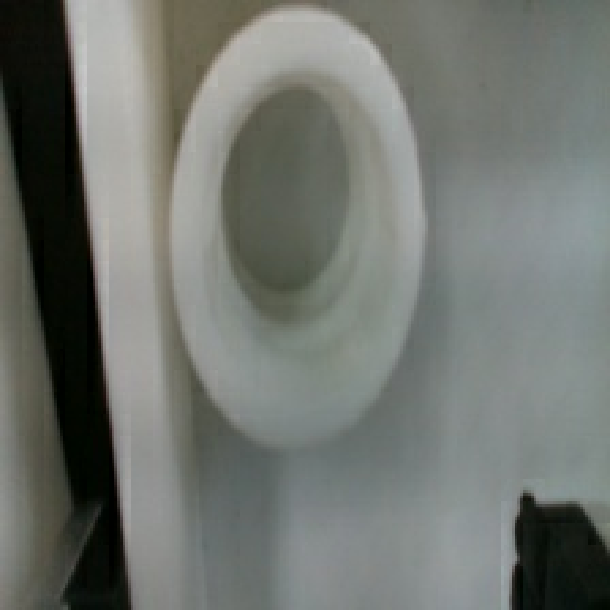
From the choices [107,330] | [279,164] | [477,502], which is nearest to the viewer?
[107,330]

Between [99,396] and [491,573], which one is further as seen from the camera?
[491,573]

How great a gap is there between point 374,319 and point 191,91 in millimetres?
40

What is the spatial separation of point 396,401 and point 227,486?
3.8 centimetres

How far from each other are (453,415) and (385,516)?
20 mm

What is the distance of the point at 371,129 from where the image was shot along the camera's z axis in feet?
0.201

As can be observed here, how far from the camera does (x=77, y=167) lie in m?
0.067

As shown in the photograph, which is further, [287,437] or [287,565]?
[287,565]

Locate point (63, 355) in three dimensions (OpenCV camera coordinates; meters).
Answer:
(-0.040, 0.005, 0.071)

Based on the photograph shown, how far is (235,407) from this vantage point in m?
0.062

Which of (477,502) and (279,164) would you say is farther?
(477,502)

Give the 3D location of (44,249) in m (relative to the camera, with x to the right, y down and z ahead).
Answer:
(-0.042, -0.005, 0.068)

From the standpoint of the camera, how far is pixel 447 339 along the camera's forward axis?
92mm

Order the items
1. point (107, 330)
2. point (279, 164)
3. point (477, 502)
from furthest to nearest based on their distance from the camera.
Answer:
point (477, 502)
point (279, 164)
point (107, 330)

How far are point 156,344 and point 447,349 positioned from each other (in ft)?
0.197

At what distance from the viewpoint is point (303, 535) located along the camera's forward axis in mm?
96

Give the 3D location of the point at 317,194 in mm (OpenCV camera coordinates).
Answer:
(2, -11, 82)

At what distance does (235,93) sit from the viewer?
5.7 centimetres

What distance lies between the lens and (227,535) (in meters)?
0.093

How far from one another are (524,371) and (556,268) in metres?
0.014

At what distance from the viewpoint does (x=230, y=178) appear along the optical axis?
80 millimetres

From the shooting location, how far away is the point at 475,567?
10.4cm

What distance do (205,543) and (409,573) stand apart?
0.155 feet
